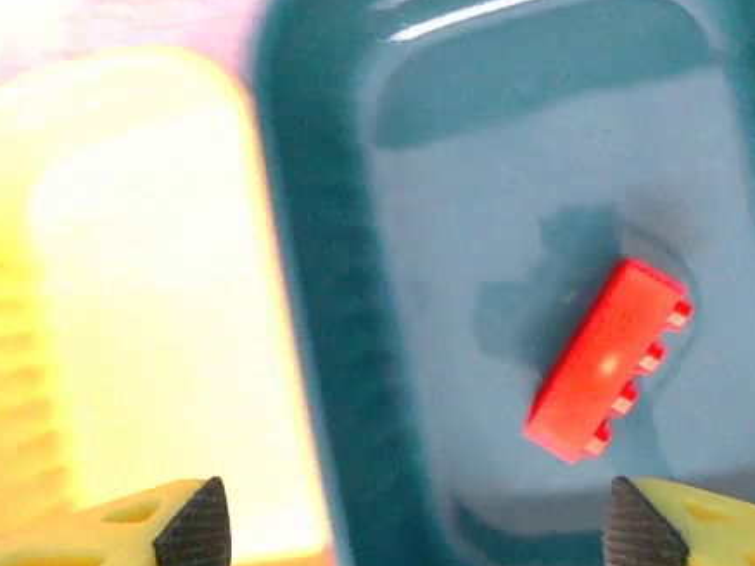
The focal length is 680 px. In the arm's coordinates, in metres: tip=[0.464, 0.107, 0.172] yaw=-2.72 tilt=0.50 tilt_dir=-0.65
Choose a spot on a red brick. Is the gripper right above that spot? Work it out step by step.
Red brick: at (609, 359)
Going straight down, the gripper lands at: (527, 342)
Error right in the image ≈ 0.028 m
Error up in the image ≈ 0.001 m
Image right, in the arm's axes = (cos(yaw), sin(yaw)) = (cos(-2.72), sin(-2.72)) = (-0.912, -0.409)
Image up, in the arm's axes = (-sin(yaw), cos(yaw)) = (0.409, -0.912)
Move = error right * image right + error up * image up = 0.028 * (-0.912, -0.409) + 0.001 * (0.409, -0.912) = (-0.025, -0.012) m
Goal = tip + move = (0.464, 0.107) + (-0.025, -0.012) = (0.439, 0.095) m
Distance to move = sqrt((-0.025)^2 + (-0.012)^2) = 0.028 m
Lined up (within 0.02 m)? 0.028 >= 0.02, so no
